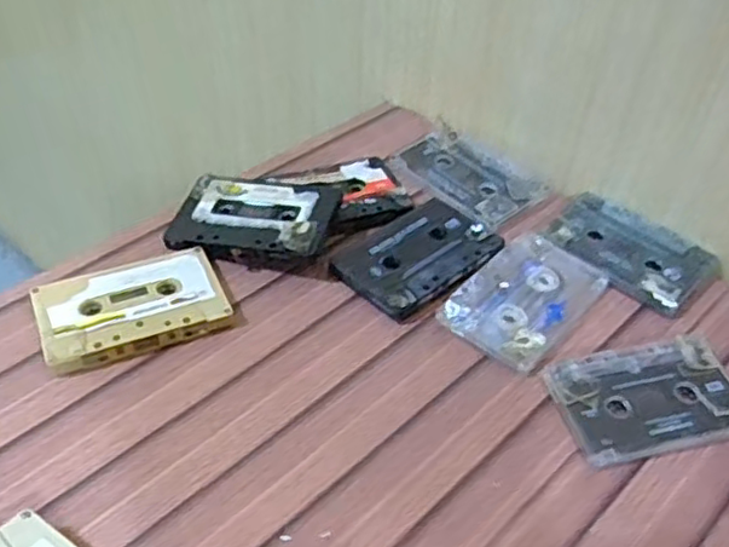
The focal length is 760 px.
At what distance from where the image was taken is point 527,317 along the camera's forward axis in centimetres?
43.7

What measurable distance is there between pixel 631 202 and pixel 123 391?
346 mm

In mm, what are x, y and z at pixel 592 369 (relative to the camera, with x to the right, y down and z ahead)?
(125, 53, 410)

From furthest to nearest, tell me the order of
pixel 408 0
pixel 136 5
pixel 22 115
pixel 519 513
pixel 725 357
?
1. pixel 22 115
2. pixel 136 5
3. pixel 408 0
4. pixel 725 357
5. pixel 519 513

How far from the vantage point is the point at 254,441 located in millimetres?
377

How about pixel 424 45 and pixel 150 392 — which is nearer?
pixel 150 392

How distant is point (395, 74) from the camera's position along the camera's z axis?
0.605m

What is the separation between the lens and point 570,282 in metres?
0.466

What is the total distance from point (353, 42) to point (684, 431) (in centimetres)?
39.5

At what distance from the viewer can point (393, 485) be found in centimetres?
36.5

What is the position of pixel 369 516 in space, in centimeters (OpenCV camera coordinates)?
(0.2, 11.4, 35.1)

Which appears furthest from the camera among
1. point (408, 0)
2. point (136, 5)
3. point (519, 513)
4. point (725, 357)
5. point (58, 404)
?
point (136, 5)

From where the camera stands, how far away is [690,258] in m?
0.479

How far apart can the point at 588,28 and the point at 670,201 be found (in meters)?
0.123

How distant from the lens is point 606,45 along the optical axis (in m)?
0.466

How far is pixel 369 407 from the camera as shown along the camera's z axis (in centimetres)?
39.9

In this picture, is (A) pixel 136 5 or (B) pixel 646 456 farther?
(A) pixel 136 5

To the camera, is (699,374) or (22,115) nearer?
(699,374)

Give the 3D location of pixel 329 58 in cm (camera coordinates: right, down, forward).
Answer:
(-2.9, -18.1, 65.7)

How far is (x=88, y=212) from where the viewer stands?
120.9cm

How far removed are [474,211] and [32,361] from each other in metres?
0.287

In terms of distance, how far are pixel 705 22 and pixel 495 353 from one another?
214 millimetres

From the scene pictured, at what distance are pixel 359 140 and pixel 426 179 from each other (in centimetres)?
6.5
